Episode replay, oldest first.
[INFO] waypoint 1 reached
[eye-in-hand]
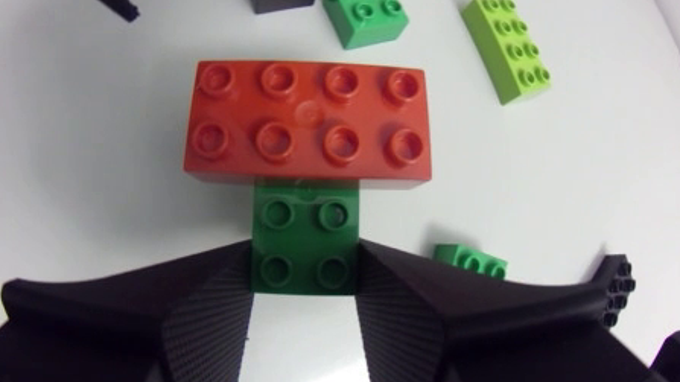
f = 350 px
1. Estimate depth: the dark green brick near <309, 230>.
9.8 cm
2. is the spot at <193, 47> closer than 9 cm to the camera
No
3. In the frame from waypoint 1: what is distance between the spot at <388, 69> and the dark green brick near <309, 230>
4.9 cm
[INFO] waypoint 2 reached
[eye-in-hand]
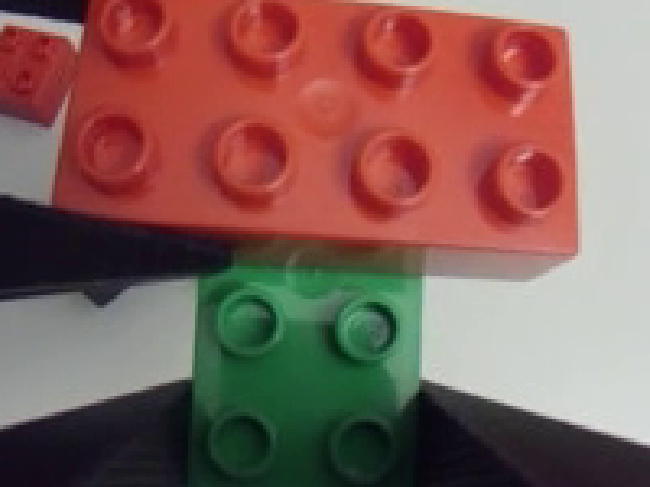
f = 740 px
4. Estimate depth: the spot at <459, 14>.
8.8 cm
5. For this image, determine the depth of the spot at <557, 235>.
8.4 cm
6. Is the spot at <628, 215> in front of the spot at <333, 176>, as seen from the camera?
No
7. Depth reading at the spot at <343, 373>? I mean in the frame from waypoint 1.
14.2 cm
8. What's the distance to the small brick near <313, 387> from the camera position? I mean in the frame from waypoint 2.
9.8 cm
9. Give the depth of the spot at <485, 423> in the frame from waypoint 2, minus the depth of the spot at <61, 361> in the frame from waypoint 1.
4.7 cm
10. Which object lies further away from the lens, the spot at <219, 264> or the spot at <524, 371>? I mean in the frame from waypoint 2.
The spot at <524, 371>
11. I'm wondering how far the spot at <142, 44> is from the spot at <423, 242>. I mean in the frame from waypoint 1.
16.6 cm
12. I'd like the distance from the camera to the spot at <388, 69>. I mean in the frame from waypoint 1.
8.6 cm
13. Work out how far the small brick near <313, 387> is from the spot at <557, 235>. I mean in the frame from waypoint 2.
3.8 cm
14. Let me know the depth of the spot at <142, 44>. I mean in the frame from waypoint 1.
13.7 cm
